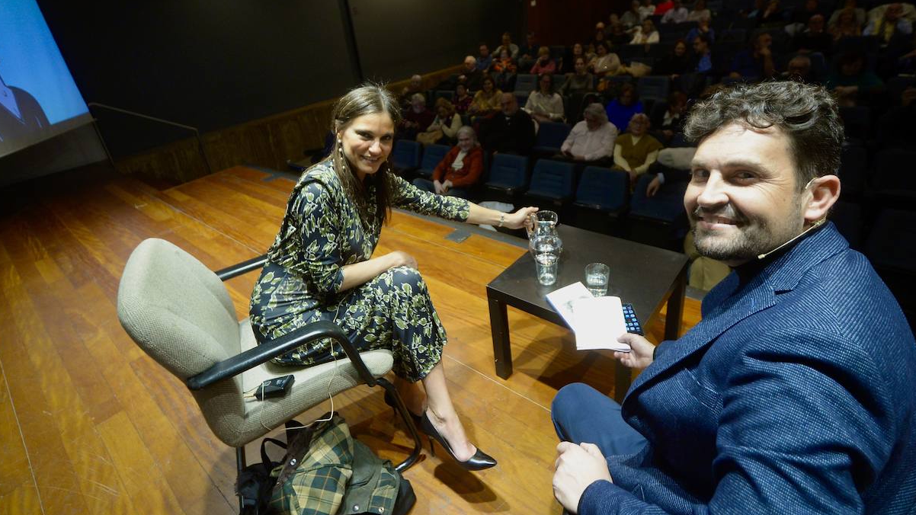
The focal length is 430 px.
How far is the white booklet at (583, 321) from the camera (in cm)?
137.0
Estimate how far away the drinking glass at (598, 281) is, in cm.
152.8
